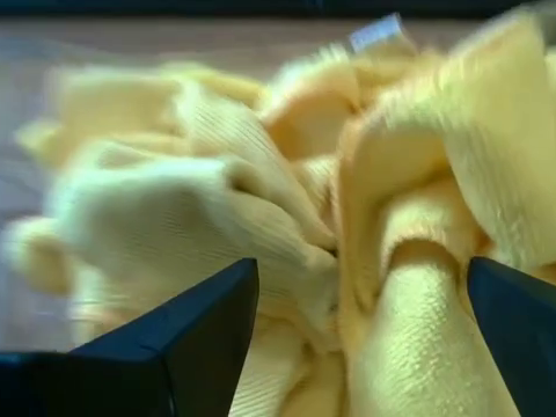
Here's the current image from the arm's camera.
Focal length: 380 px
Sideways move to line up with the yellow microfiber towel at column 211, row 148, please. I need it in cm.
4.9 cm left
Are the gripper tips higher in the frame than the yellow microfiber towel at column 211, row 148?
no
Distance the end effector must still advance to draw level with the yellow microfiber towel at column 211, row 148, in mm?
approximately 23 mm
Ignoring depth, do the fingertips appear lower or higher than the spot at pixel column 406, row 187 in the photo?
lower
